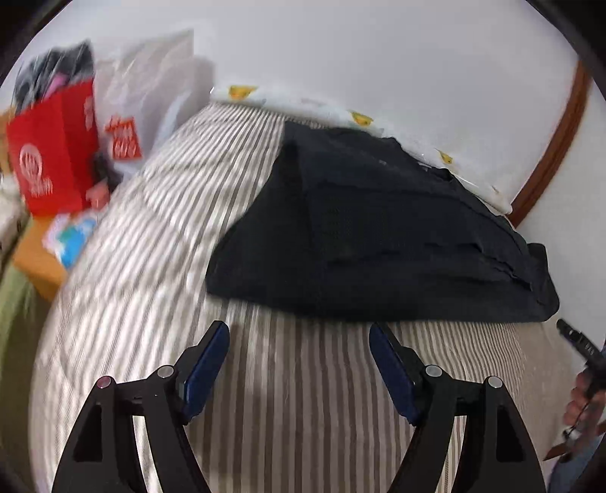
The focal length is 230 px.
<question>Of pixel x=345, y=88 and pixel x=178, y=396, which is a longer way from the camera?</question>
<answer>pixel x=345, y=88</answer>
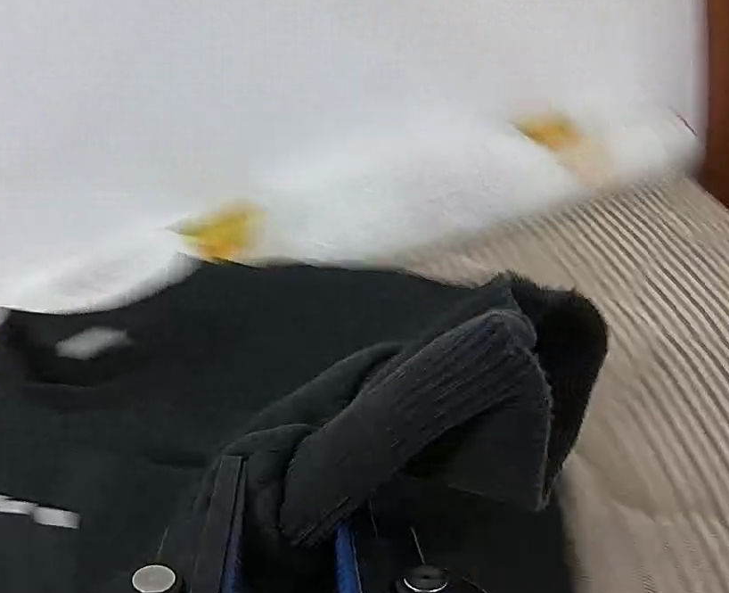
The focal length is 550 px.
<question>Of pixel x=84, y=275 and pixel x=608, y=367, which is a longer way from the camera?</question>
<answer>pixel x=84, y=275</answer>
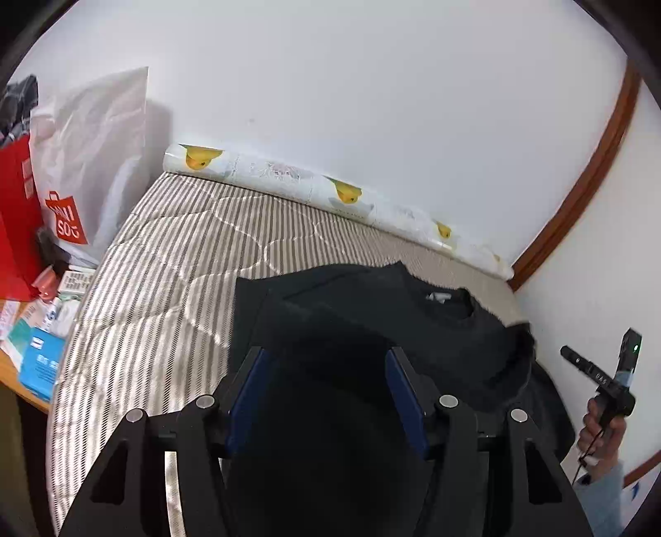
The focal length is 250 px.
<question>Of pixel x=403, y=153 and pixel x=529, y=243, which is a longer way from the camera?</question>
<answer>pixel x=529, y=243</answer>
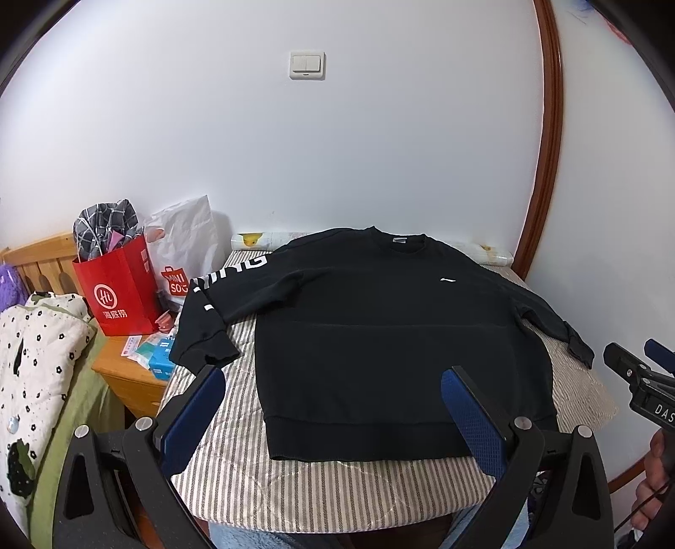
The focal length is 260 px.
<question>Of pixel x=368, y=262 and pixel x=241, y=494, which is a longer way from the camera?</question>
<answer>pixel x=368, y=262</answer>
